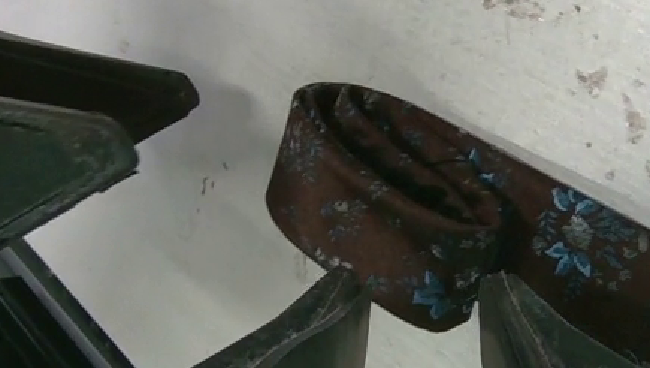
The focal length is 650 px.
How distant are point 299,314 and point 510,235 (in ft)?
0.262

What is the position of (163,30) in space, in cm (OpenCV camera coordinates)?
(-6.8, -6.6, 29.7)

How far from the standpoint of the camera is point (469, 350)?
0.199 metres

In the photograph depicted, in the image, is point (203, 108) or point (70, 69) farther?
point (203, 108)

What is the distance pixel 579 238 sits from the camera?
0.159 meters

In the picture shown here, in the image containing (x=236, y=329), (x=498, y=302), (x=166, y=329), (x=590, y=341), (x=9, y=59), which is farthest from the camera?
(x=166, y=329)

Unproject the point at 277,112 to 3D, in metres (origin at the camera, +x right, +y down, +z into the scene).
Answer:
(-0.017, -0.026, 0.252)

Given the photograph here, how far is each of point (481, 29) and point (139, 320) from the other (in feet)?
0.730

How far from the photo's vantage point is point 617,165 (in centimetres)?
16.3

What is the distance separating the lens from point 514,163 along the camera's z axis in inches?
6.93

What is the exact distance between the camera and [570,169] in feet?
0.565

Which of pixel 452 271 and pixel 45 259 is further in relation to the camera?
pixel 45 259

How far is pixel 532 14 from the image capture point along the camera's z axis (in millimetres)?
177

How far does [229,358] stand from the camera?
0.094m

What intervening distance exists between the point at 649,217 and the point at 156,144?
0.219 meters

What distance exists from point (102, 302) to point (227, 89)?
0.146 metres

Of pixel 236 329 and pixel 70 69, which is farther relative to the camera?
pixel 236 329

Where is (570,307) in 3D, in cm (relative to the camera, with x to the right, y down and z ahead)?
(6.3, 3.2, 16.0)

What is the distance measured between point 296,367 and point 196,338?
0.719 ft

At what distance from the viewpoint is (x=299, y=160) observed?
186 millimetres

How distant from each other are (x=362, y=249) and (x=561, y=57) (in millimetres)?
76

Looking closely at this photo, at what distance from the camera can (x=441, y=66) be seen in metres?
0.199

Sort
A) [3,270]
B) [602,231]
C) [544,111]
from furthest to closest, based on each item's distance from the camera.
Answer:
[3,270], [544,111], [602,231]
